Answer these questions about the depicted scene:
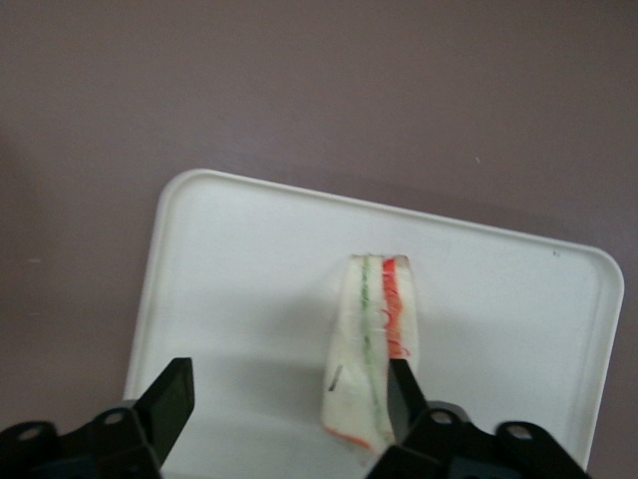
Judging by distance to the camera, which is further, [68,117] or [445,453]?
[68,117]

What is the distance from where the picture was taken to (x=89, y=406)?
1.024 ft

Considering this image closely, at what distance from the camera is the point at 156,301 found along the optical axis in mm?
309

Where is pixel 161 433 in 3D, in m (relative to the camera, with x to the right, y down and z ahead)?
(-0.051, 0.060, 0.123)

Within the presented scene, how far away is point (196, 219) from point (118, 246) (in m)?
0.068

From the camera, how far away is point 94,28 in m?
0.306

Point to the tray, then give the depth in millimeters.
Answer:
(239, 269), 311 millimeters

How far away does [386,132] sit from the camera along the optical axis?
31.6 cm

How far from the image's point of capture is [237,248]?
0.311m

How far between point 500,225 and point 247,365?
238 mm

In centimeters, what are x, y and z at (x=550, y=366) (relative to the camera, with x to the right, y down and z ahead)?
(19.3, 10.3, 32.3)

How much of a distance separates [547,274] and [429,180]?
12.8cm

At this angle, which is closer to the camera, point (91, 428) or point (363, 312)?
point (91, 428)

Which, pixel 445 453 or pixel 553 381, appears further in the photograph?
pixel 553 381

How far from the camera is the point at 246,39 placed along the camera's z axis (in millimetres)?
310

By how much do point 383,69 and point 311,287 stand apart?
187mm

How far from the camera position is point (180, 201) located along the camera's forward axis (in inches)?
12.13

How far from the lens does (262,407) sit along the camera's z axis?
1.031 ft
